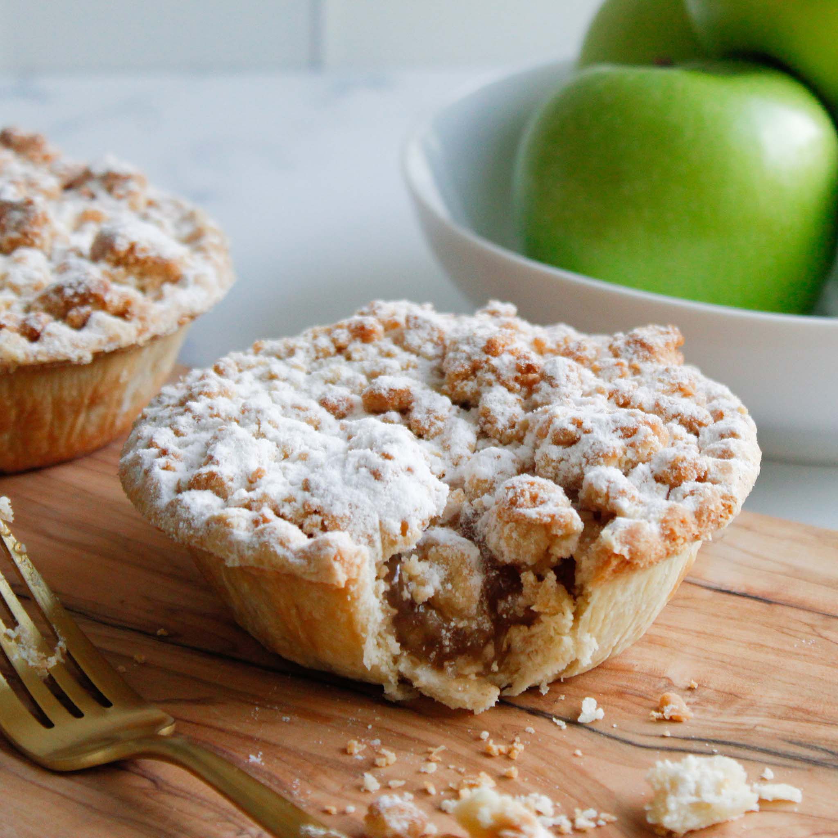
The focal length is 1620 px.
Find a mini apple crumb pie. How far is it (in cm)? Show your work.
Location: (447, 493)
Endpoints: (131, 493), (749, 487)
Apparent size = sqrt((749 - 131)^2 + (493 - 487)^2) = 618 px
Physical size ≈ 11.2 cm
Depth = focal length * physical size / apparent size = 1620 * 11.2 / 618 = 29.4 cm
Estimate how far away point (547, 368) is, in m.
0.32
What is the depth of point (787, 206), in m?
0.38
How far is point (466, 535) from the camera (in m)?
0.29
